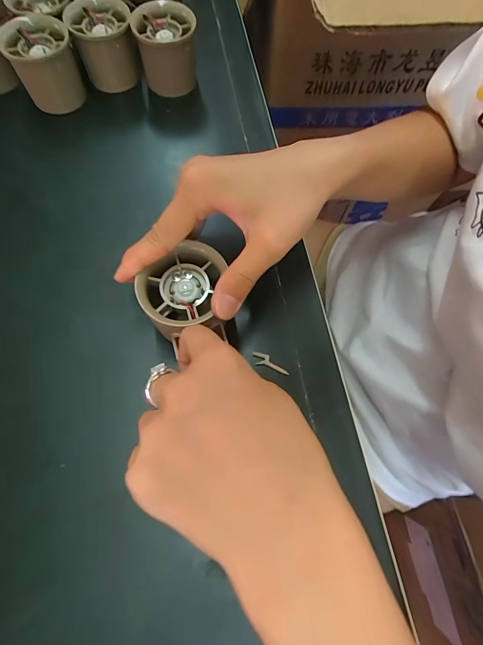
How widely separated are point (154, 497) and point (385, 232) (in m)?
0.408

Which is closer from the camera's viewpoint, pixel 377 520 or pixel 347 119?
pixel 377 520

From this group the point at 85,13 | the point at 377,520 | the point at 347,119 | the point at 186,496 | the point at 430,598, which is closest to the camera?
the point at 186,496

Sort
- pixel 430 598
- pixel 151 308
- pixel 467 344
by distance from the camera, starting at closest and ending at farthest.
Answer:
pixel 151 308 < pixel 467 344 < pixel 430 598

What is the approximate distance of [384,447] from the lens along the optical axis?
374 mm

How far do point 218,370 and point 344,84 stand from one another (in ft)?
1.540

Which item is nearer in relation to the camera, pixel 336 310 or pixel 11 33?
pixel 11 33

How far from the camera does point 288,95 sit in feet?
1.431

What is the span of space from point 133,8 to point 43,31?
80 millimetres

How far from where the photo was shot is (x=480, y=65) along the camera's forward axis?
233 millimetres

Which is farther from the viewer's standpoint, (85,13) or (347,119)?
(347,119)

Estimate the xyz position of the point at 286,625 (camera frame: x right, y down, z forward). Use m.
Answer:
(0.015, 0.101, 0.115)

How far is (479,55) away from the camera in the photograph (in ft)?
0.762

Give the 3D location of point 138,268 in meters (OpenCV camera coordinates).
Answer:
(-0.062, -0.033, 0.194)

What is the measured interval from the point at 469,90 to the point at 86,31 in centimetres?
32.6

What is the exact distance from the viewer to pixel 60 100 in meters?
0.292

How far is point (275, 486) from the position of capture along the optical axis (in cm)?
12.4

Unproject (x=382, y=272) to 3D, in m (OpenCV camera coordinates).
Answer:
(0.159, -0.058, 0.370)

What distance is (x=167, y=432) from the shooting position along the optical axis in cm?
13.3

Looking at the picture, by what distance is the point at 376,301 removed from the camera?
35.7 centimetres

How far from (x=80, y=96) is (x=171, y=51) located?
96mm

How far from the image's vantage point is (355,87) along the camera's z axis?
1.420ft
